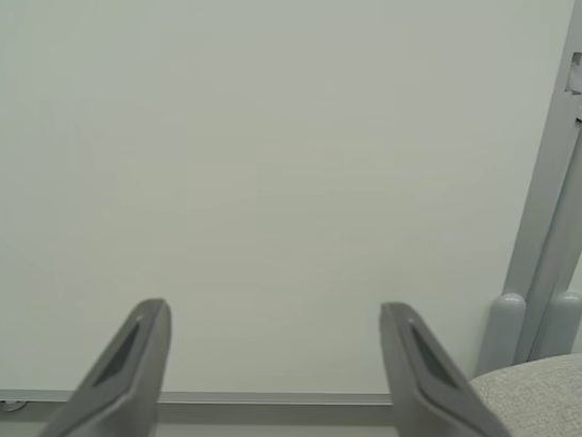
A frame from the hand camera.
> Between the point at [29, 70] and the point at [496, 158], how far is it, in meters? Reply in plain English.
The real-world distance between the point at [496, 158] and the point at [29, 70] is approximately 0.48 m.
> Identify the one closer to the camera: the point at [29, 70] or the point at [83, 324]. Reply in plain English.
Between the point at [83, 324] and the point at [29, 70], the nearer to the camera turns out to be the point at [29, 70].
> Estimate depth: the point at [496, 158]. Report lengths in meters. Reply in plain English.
The distance between the camera and the point at [496, 158] comes out to 0.57 m.
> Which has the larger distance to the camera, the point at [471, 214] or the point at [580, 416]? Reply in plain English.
Ranking the point at [471, 214] and the point at [580, 416] by depth, the farther comes out as the point at [471, 214].
